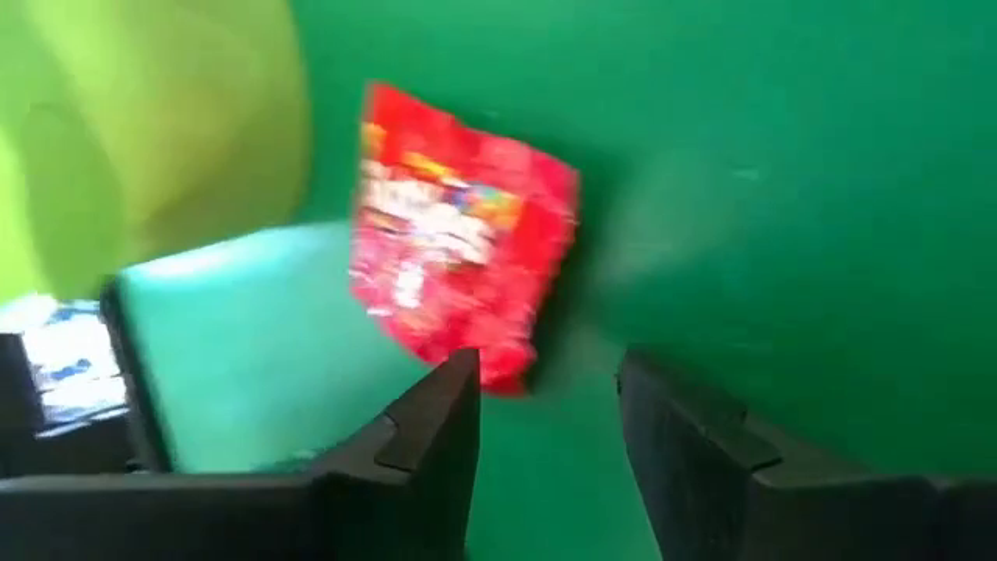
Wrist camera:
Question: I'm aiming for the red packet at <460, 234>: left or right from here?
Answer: left

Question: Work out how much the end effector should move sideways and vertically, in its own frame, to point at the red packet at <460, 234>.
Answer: 0.9 inches to the left, 0.9 inches up

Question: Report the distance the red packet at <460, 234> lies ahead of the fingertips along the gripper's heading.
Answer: 0.9 inches

